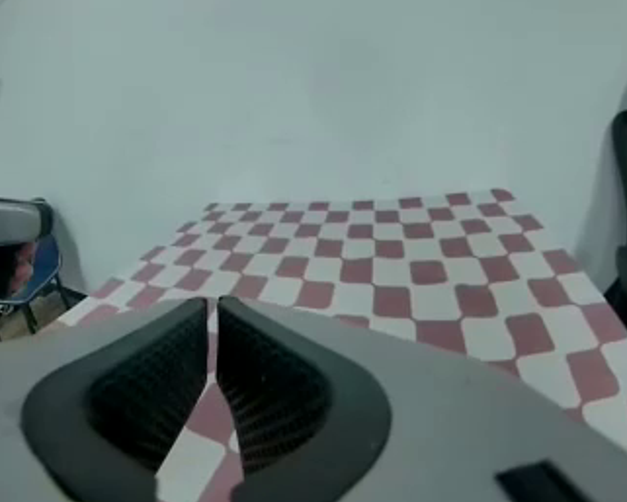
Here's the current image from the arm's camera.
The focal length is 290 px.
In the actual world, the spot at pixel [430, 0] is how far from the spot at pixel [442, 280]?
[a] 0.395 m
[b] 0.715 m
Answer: [b] 0.715 m
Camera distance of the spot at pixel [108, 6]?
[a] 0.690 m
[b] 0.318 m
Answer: [a] 0.690 m
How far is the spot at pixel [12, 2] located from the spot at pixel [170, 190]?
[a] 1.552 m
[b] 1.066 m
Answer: [a] 1.552 m
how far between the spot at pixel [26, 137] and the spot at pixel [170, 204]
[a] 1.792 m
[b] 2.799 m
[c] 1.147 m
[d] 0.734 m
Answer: [c] 1.147 m
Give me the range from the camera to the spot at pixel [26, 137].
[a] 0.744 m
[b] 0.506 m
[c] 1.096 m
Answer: [c] 1.096 m
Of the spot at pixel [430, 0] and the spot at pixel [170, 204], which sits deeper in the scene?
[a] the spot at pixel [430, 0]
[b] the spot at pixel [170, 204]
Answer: [b] the spot at pixel [170, 204]
